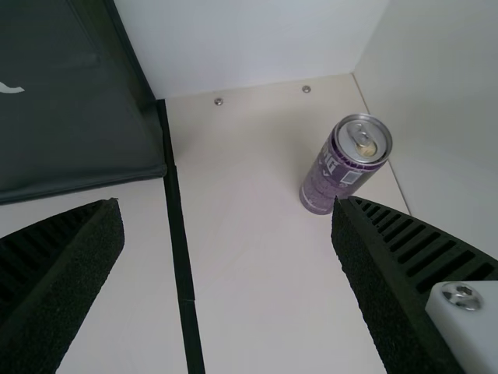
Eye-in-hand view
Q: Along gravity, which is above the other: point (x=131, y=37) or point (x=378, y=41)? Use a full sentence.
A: Of point (x=131, y=37) and point (x=378, y=41), point (x=131, y=37) is higher.
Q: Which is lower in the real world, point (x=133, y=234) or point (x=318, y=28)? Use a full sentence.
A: The one that's lower is point (x=133, y=234).
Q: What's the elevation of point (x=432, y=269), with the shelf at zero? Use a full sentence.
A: Measured up from the shelf, point (x=432, y=269) is at 311mm.
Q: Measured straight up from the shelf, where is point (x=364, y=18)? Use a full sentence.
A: Measured up from the shelf, point (x=364, y=18) is at 103mm.
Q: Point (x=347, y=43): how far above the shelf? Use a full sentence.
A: Point (x=347, y=43) is 64mm above the shelf.
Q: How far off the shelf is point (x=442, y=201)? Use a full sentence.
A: Relative to the shelf, the height of point (x=442, y=201) is 59mm.
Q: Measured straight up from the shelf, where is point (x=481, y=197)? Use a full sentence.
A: Relative to the shelf, the height of point (x=481, y=197) is 108mm.
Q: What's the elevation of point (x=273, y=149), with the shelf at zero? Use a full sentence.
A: Relative to the shelf, the height of point (x=273, y=149) is 0mm.
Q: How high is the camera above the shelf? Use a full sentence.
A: The lens's height over the shelf is 385mm.
